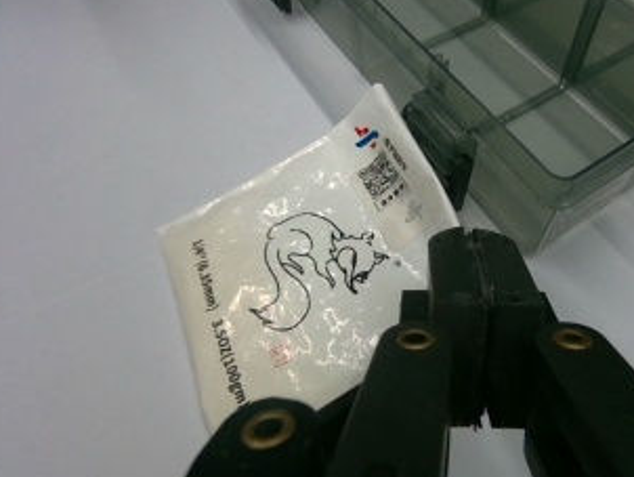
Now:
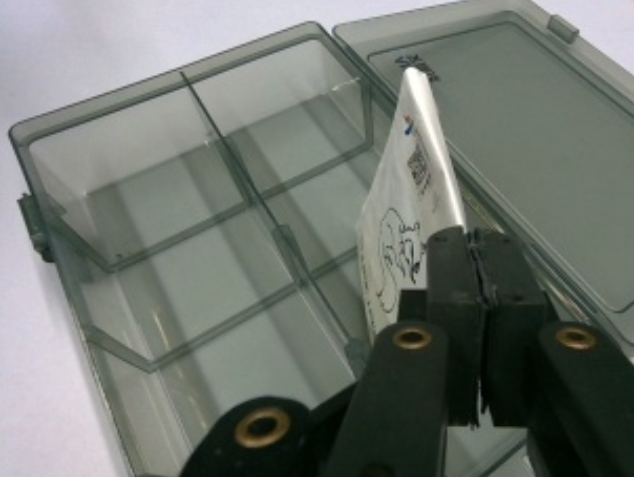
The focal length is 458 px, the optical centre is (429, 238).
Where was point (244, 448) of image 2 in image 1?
on the gripper
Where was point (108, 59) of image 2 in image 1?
out of view
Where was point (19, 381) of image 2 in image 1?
[244, 83]
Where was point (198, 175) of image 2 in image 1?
out of view
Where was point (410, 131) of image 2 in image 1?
moved
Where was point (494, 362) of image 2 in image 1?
on the gripper
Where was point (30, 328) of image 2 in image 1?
[242, 48]
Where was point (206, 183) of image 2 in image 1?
out of view
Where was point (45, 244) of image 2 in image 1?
out of view
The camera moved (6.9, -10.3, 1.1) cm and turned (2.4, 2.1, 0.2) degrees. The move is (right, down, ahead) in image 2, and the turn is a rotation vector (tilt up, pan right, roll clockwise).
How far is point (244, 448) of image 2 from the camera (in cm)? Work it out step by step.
Match in image 1: it moves with the camera, so can't triangulate
Estimated depth ≈ 5.3 cm
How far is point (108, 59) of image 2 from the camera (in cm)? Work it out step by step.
Match in image 1: out of view, so can't triangulate
Estimated depth ≈ 25.2 cm
